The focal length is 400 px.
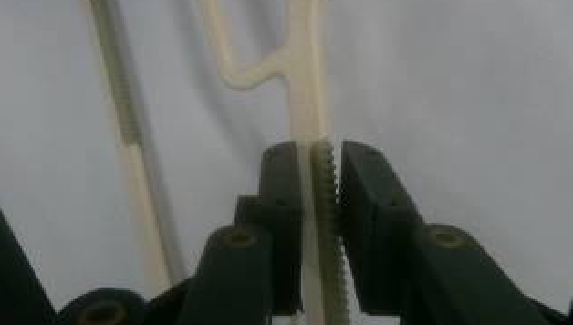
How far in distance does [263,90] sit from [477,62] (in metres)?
0.086

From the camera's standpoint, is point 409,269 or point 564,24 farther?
point 564,24

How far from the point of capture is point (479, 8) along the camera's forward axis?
160 millimetres

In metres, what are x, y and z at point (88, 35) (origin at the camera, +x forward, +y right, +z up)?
(0.159, -0.081, 0.052)

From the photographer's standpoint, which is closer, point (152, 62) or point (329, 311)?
point (329, 311)

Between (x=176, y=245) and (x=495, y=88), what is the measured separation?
13.9cm

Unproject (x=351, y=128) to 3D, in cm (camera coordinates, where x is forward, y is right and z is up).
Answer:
(15.5, 2.5, 1.3)

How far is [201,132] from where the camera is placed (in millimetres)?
155

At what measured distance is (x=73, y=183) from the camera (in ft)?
0.502

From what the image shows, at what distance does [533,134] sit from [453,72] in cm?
3.9

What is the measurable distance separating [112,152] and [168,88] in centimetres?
3.3

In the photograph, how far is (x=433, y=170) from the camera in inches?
6.04

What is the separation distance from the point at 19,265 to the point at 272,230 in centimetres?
13.0

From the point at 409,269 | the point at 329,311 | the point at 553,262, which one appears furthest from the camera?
the point at 553,262

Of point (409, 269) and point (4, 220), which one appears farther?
point (4, 220)

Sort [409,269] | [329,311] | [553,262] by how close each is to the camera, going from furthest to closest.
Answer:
[553,262]
[329,311]
[409,269]

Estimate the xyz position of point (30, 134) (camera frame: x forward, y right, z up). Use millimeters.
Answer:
(155, -102, 11)

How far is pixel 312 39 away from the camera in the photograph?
0.095 metres

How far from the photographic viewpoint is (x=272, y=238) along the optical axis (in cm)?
7.3

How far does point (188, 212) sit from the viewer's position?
152mm

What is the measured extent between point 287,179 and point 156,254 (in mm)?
91

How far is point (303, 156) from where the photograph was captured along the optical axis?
0.308 feet

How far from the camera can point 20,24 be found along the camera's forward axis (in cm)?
16.0
